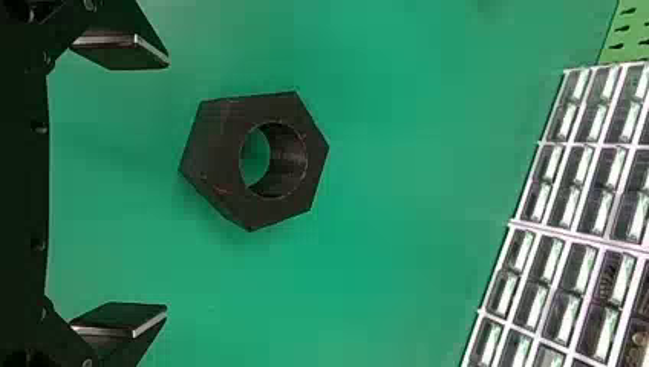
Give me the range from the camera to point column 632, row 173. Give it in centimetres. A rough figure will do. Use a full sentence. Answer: Point column 632, row 173 has a depth from the camera of 49 cm.
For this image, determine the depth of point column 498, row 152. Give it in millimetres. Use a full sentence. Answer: The distance from the camera to point column 498, row 152 is 527 mm.
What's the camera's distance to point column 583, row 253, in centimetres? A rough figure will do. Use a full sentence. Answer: The distance between the lens and point column 583, row 253 is 49 cm.
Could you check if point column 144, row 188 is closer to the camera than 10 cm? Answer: Nope
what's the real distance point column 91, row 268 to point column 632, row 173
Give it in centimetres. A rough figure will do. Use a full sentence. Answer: From point column 91, row 268 to point column 632, row 173 it is 68 cm.
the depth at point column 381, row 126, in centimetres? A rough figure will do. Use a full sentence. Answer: Point column 381, row 126 lies at roughly 35 cm from the camera.
